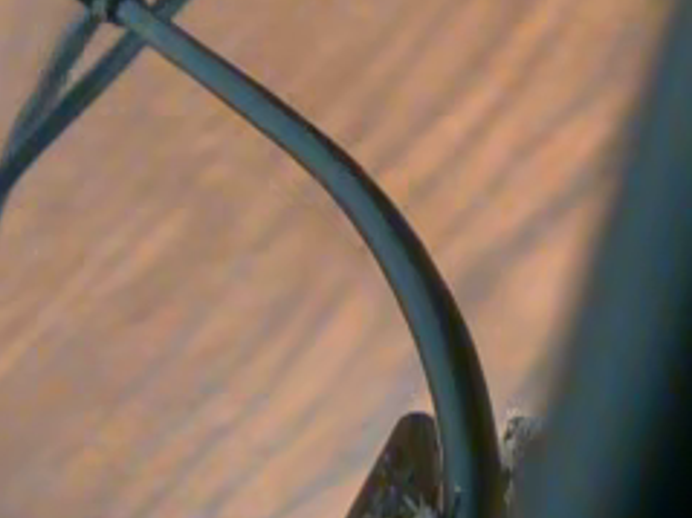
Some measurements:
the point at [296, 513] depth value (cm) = 24.7
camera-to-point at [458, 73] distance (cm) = 23.5
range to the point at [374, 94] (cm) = 23.8
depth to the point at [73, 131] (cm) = 25.0
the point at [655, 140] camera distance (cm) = 22.0
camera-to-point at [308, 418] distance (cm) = 24.5
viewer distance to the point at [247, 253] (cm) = 24.5
